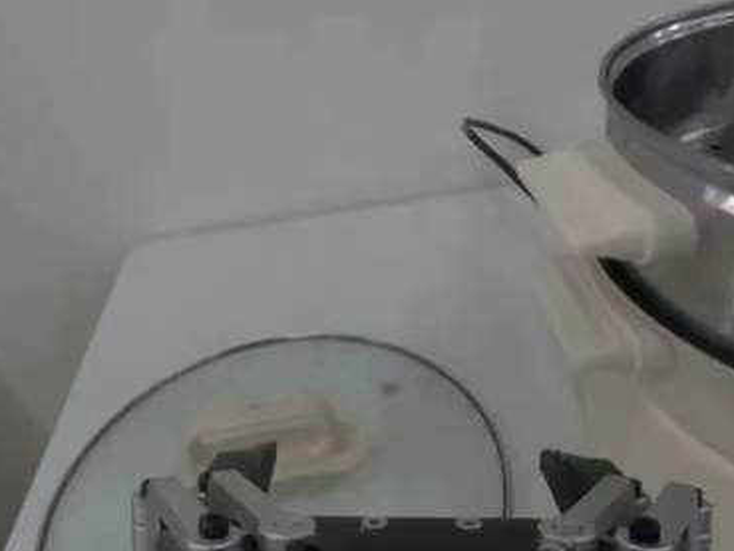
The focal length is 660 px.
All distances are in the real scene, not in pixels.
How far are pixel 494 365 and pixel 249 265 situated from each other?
256mm

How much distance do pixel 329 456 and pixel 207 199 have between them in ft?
1.189

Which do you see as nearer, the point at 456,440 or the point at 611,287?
the point at 611,287

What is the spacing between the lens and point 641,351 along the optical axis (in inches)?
10.67

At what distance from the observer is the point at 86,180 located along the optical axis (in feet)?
2.075

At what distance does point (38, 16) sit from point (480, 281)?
43.0cm

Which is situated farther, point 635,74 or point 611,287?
point 635,74

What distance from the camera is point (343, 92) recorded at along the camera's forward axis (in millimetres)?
617

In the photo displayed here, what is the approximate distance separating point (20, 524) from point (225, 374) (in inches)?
6.22

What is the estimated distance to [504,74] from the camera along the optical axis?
625 mm

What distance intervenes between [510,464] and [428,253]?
0.245 metres

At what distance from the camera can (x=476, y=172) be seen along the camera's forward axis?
676 millimetres

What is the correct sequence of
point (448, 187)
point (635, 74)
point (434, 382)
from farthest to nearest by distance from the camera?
point (448, 187)
point (434, 382)
point (635, 74)

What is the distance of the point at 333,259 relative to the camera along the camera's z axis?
0.600m

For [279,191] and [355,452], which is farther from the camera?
[279,191]

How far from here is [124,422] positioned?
45.2 centimetres

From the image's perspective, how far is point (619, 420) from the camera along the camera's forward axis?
12.99 inches

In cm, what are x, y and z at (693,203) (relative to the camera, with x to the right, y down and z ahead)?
(11.5, -2.5, 22.9)

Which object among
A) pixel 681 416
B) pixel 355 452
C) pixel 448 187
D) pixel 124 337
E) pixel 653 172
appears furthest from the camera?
pixel 448 187

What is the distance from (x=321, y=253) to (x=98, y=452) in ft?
0.860

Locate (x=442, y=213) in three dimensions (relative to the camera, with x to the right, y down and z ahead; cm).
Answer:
(7.4, -6.0, 64.6)

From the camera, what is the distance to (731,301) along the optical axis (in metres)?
0.229

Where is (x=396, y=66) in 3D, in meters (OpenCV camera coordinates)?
(0.028, -0.192, 0.610)
